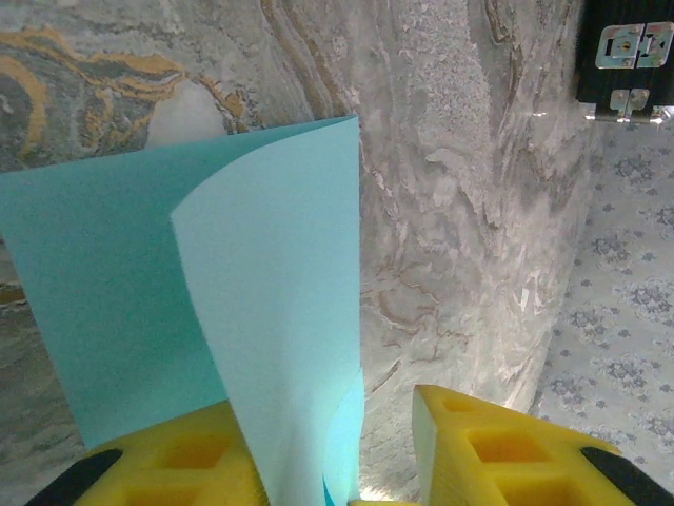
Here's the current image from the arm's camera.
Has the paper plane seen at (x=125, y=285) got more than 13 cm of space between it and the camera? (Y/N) N
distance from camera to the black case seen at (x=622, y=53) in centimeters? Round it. roughly 28 cm
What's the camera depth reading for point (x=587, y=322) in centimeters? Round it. roughly 61 cm
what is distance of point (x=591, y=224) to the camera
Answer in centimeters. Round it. roughly 59 cm
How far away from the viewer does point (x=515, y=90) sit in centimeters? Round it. roughly 23 cm
